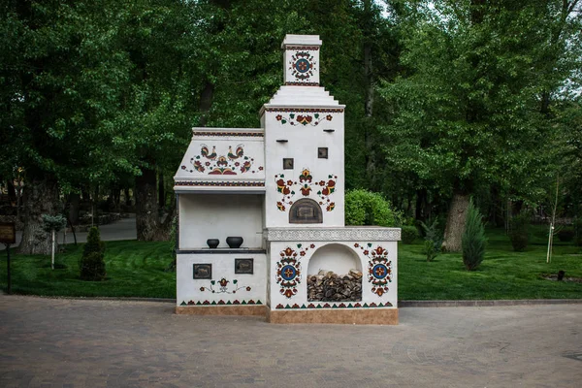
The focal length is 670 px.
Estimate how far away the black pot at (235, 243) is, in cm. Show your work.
Endpoints: (226, 241), (243, 241)
True size ≈ 36.6 cm
Size in pixels = 243 - 226 = 17 px
Distance = focal length * true size / size in pixels = 670 * 36.6 / 17 = 1442.5 cm
